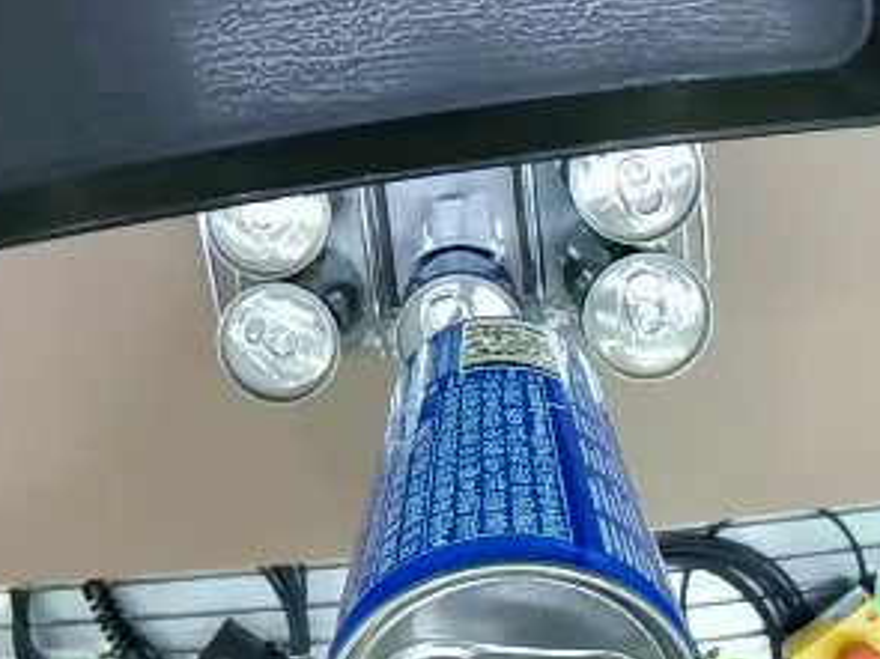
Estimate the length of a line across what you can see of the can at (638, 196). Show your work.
Physical size ~ 4.9 cm
Edges: (577, 204), (701, 189)
Apparent size = sqrt((701 - 577)**2 + (204 - 189)**2) = 125 px
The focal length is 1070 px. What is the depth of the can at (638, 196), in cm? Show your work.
Distance from the camera = focal length * physical size / apparent size = 1070 * 4.9 / 125 = 41.9 cm
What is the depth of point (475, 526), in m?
0.149
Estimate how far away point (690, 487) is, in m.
0.592
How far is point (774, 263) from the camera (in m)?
0.546
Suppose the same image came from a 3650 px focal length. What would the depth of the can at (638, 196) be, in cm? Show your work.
Distance from the camera = focal length * physical size / apparent size = 3650 * 4.9 / 125 = 143.1 cm
